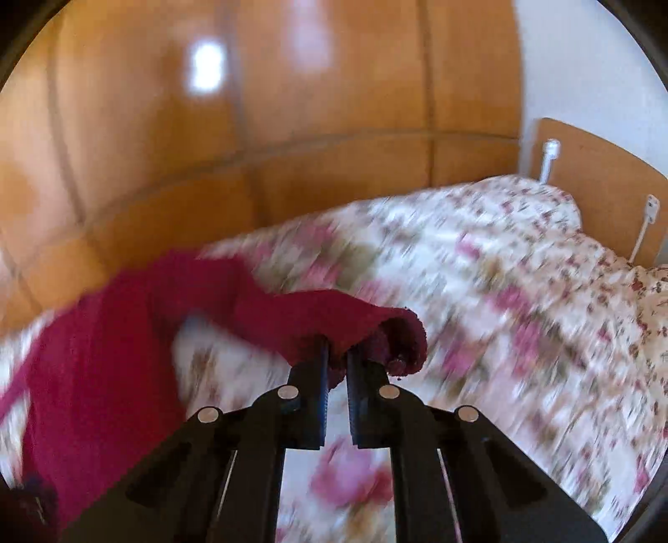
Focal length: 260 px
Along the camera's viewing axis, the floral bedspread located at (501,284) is 28.2 cm out.
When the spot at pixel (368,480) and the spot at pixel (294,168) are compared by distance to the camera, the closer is the spot at pixel (368,480).
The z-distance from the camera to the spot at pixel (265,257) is 38.9 cm.
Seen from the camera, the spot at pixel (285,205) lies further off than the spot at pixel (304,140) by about 6.6 cm.
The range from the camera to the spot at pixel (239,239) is 43.9 cm.
